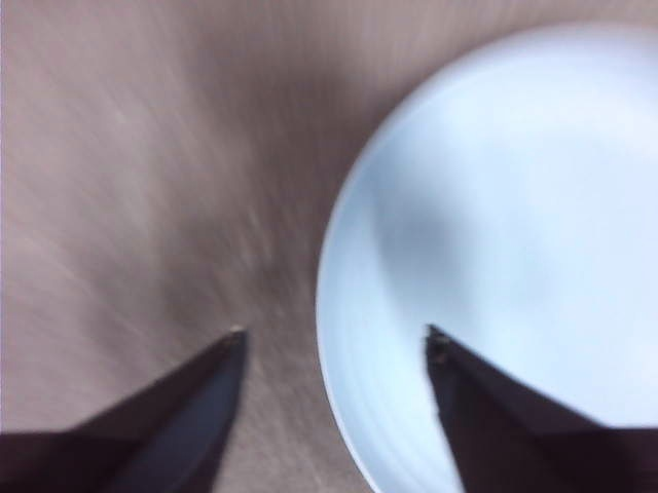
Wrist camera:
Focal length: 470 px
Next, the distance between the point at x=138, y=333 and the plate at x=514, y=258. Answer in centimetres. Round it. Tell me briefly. Looks like 17 cm.
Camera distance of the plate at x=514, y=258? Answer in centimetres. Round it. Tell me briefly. It's 20 cm away.
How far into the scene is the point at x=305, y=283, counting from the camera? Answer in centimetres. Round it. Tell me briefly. Maybe 21 cm.
